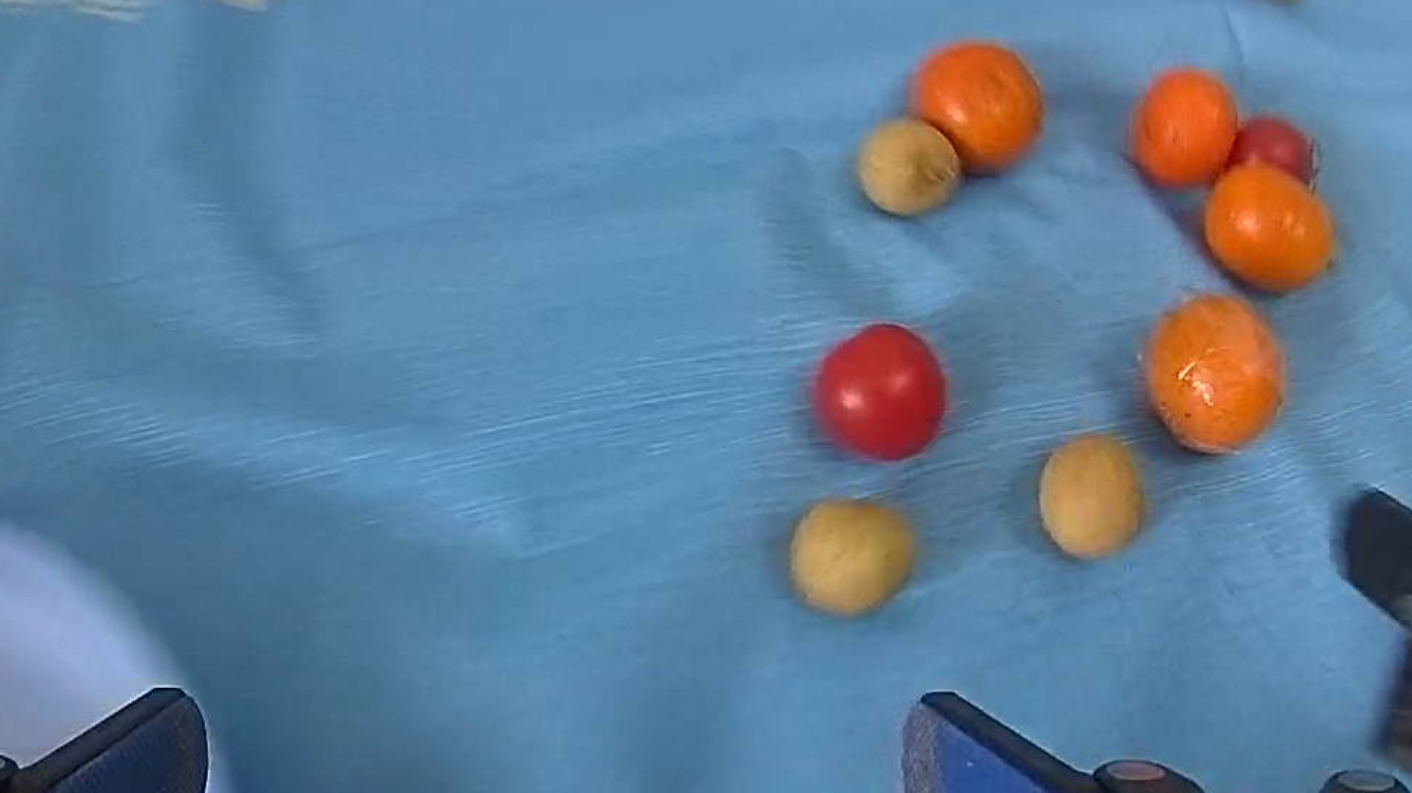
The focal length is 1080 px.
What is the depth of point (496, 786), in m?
0.216
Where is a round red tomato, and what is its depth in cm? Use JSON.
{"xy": [883, 379], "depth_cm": 23.5}
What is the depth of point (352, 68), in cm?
32.6
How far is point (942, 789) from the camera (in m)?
0.125
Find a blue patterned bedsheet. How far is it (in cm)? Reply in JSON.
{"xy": [306, 178], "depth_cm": 30.5}
